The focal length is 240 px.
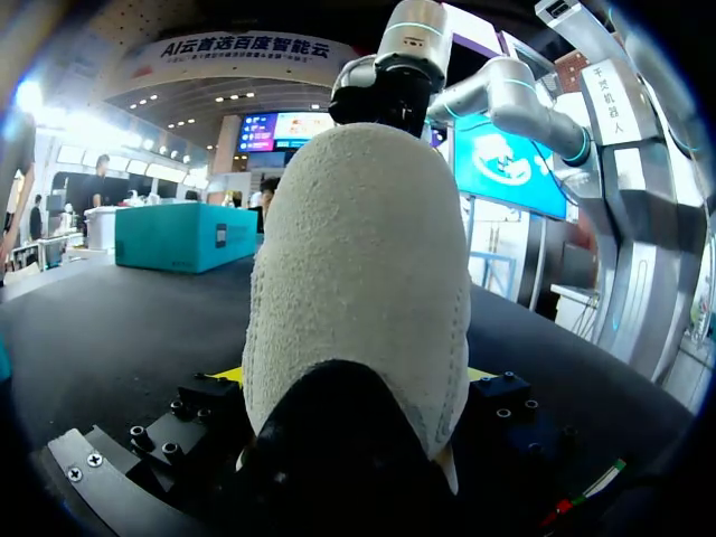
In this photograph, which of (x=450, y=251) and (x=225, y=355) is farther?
(x=225, y=355)

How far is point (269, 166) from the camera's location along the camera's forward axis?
6020mm

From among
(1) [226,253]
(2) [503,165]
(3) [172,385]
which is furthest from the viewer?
(2) [503,165]

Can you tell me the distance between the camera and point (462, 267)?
0.070m

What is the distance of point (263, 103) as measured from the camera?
5406 mm

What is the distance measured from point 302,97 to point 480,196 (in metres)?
7.006

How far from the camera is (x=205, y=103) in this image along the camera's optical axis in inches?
174.16

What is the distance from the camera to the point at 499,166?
133.0 cm

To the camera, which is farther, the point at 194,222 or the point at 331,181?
the point at 194,222

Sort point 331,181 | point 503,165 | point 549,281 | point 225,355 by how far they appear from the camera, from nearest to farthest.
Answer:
point 331,181, point 225,355, point 503,165, point 549,281

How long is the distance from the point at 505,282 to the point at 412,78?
2.864 meters

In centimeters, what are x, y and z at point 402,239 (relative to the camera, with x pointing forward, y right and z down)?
(6.1, 1.2, -0.9)

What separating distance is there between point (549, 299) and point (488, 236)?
2.136m

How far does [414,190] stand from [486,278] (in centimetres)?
335.0

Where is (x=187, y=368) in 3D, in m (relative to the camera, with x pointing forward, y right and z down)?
(0.132, -0.124, 0.070)

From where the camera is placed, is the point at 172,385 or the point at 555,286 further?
the point at 555,286

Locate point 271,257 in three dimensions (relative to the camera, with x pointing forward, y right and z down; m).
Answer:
(0.064, -0.024, -0.005)

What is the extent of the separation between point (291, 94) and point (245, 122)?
1646mm

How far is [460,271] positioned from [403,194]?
0.096 ft

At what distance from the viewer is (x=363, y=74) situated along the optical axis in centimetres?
19.6

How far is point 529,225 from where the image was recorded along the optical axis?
61.61 inches

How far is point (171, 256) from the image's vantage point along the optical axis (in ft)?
1.230

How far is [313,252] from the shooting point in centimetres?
6.0
